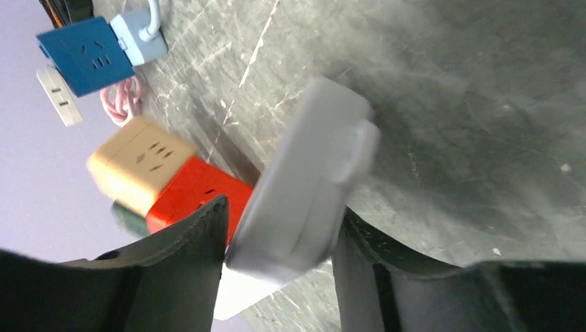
Because of the plug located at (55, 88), which side of the frame is the risky lane, right or left? left
If the plug had to be moved to sit on the centre marker, should it go right or left? right
If you faced the camera, which of your ears, left or right, would be farther from the blue cube socket? left
